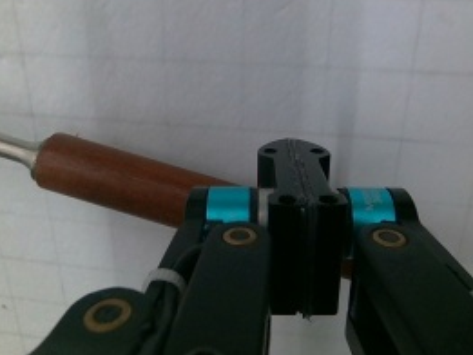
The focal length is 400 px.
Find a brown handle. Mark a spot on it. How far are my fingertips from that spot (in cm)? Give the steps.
Where the fingertips would meet: pixel (285, 179), depth ≈ 11.4 cm
Brown handle: pixel (87, 171), depth ≈ 11.0 cm
Ahead = object depth − fingertip depth = 11.0 − 11.4 = -0.4 cm
Right of the fingertips ≈ -5.6 cm
Down from the fingertips ≈ -0.2 cm
Straight-line distance = √(ahead² + right² + down²) = √((-0.4)² + (-5.6)² + (-0.2)²) = 5.6 cm
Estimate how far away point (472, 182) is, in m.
0.119
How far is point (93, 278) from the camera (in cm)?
15.0
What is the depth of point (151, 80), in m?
0.120
